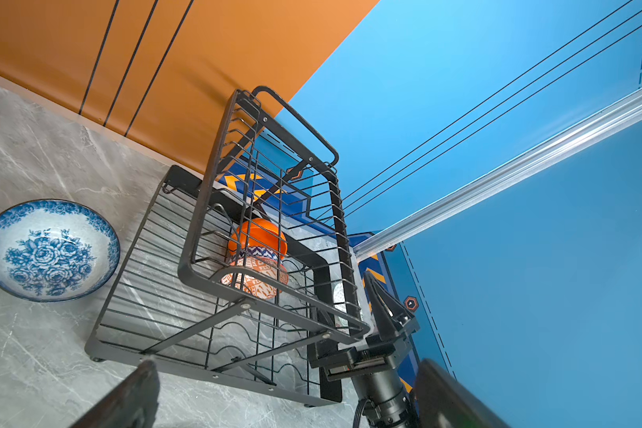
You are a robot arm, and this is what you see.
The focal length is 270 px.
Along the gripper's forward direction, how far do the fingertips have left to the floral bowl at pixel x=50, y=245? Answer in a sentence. To be level with the floral bowl, the gripper must still advance 22.7 centimetres.
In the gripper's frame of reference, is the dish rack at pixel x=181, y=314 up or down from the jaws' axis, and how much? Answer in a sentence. The gripper's vertical error to the dish rack at pixel x=181, y=314, expressed in its own frame, is 21.7 centimetres down.
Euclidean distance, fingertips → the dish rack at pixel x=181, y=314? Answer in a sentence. The dish rack is located 37.2 centimetres from the end effector's fingertips.
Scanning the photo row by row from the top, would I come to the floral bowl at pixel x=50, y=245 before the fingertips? Yes.
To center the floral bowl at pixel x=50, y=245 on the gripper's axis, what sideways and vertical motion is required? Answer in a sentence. In the gripper's own frame, pointing the fingers straight at the floral bowl at pixel x=50, y=245 calls for a shift of 29.4 centimetres to the left and 8.3 centimetres down.
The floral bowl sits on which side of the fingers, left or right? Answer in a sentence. To bring the tool in line with the floral bowl, nudge it left.
